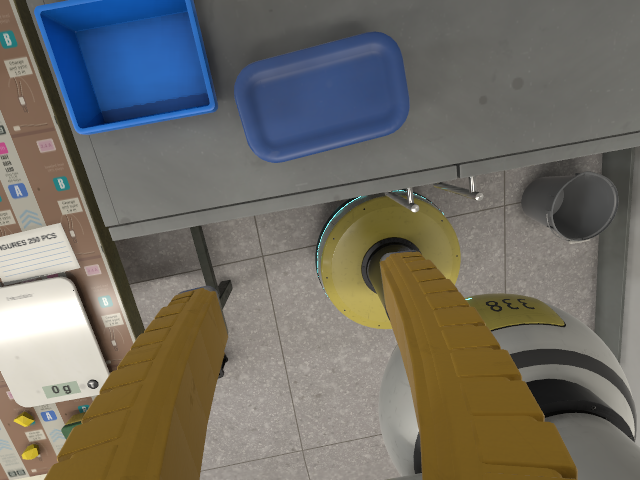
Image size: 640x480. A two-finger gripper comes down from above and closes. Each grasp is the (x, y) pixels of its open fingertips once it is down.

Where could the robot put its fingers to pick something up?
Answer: [[16, 406], [37, 429]]

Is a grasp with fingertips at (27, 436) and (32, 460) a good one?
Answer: Yes

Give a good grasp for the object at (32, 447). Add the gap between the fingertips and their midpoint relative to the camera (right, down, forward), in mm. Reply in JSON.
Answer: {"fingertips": [[26, 460], [39, 437]], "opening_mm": 61, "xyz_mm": [-529, 387, 640]}

